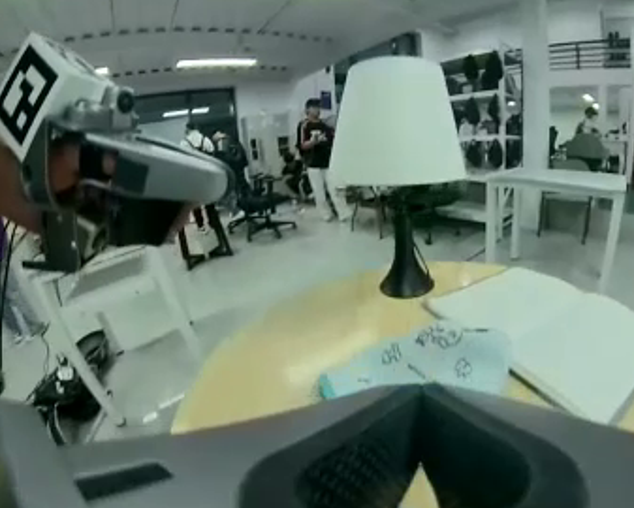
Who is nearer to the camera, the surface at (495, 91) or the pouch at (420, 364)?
the pouch at (420, 364)
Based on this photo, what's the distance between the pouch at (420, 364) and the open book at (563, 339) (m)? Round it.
roughly 0.2 metres
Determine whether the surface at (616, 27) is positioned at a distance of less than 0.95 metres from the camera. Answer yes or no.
no
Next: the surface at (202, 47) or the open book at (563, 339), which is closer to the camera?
the open book at (563, 339)
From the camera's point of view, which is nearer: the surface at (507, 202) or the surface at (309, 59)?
the surface at (507, 202)
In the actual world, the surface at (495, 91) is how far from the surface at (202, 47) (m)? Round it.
roughly 4.4 metres
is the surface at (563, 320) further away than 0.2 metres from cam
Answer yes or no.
yes
